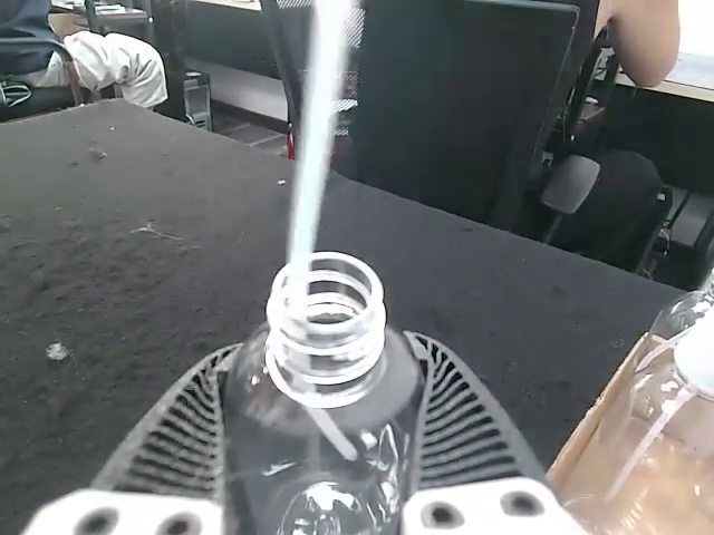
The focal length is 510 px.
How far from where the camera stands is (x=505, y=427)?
9.6 cm

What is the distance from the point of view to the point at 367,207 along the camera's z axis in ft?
1.43

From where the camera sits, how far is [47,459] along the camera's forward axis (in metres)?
0.23

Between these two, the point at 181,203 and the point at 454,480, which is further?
the point at 181,203

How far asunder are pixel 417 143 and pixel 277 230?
1.397ft

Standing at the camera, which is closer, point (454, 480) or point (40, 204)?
point (454, 480)

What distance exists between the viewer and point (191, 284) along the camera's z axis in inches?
13.71

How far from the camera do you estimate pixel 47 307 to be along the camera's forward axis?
1.054ft

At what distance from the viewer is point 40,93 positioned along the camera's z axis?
2.952 ft

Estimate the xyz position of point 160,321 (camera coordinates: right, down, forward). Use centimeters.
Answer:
(-11.8, 3.8, 31.5)

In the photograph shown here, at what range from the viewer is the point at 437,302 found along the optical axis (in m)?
0.34

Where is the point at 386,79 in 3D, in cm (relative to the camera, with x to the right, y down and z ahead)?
(5.3, -26.7, 74.9)

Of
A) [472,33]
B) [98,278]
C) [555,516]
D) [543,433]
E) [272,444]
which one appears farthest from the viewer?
[472,33]

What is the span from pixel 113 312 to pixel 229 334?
77mm

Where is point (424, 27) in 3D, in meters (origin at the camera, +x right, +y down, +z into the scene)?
(0.099, -0.312, 0.680)

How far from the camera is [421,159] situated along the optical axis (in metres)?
0.79

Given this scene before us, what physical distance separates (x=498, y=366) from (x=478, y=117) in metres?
0.49

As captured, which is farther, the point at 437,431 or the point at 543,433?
the point at 543,433

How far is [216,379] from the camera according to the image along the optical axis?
4.43 inches

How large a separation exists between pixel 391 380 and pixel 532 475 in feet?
0.11

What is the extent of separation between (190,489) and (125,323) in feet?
0.83

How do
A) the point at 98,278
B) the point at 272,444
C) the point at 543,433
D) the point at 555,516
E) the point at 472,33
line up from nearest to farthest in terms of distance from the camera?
the point at 555,516
the point at 272,444
the point at 543,433
the point at 98,278
the point at 472,33

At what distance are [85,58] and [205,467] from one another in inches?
40.56
